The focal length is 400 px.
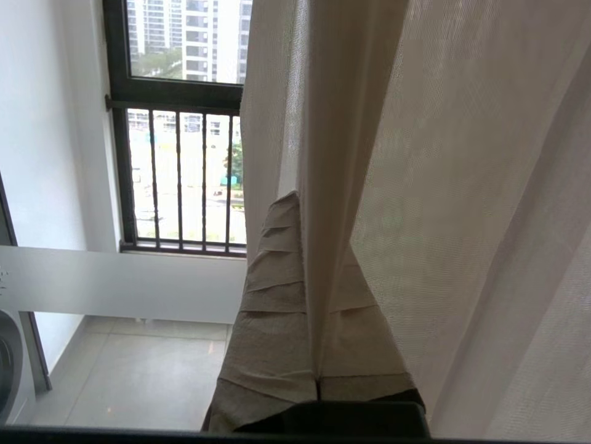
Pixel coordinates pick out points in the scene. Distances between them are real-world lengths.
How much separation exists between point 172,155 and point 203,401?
109.8cm

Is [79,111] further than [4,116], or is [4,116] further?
[79,111]

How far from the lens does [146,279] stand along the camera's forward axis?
0.366 metres

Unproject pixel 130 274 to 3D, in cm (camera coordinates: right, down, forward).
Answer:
(-15.6, 5.1, 36.4)

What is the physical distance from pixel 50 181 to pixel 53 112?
0.263 metres

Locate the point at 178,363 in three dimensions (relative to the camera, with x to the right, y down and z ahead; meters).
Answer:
(-0.527, 0.643, 1.746)

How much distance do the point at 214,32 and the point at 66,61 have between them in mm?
612

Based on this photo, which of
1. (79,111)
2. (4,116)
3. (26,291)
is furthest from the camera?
(79,111)

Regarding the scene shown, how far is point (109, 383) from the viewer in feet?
5.264

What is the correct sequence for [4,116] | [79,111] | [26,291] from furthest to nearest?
[79,111] > [4,116] > [26,291]

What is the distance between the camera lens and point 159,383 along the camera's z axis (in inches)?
64.65

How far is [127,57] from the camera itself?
1662mm

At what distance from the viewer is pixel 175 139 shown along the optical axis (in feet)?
5.922

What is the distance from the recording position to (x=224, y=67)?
1.743 m

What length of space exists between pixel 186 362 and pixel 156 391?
0.617ft

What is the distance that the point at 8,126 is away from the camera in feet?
3.911

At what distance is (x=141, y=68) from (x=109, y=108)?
0.225 meters

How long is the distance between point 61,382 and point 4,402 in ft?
1.401

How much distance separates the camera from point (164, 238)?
6.567 feet

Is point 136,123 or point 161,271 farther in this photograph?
point 136,123

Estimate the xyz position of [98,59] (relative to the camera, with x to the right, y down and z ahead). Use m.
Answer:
(-0.800, -0.659, 1.558)

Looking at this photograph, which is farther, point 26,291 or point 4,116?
point 4,116

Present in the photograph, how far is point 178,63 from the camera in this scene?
5.635 ft
